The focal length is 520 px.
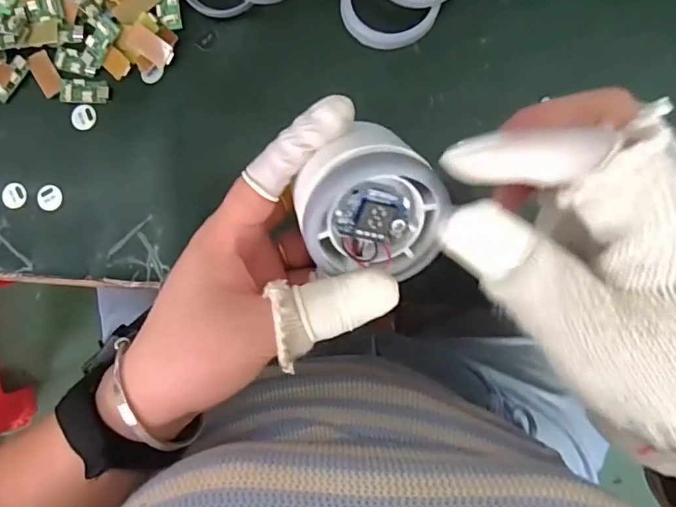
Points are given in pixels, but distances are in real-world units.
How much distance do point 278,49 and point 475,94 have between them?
12.4 centimetres

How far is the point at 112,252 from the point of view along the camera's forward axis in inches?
12.29

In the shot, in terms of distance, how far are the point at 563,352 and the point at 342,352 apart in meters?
0.238

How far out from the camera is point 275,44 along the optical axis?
32.3 centimetres

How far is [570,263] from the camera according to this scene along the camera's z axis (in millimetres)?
197

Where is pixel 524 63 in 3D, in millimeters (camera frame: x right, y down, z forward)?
(109, -117, 346)

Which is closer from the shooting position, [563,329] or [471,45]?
[563,329]

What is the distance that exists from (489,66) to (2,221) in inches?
12.87

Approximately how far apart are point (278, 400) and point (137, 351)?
0.414 feet

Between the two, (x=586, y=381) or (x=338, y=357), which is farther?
(x=338, y=357)

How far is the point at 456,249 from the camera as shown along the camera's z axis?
20.2 cm

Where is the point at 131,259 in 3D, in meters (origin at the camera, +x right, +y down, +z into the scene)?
(-0.131, 0.004, 0.309)

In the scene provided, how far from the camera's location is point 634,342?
0.625 ft

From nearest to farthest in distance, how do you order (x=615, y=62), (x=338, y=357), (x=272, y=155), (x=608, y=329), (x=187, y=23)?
(x=608, y=329) < (x=272, y=155) < (x=187, y=23) < (x=615, y=62) < (x=338, y=357)

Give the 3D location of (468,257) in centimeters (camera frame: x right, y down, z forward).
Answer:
(4.4, 0.1, 20.2)

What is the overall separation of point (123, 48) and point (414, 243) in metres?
0.226

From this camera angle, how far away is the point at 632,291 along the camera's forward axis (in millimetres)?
195

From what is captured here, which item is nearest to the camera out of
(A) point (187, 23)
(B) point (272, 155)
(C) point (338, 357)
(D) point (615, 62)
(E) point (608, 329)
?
(E) point (608, 329)

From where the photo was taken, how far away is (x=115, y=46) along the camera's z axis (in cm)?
31.0

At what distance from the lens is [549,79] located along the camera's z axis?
349mm

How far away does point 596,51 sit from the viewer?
0.350 meters
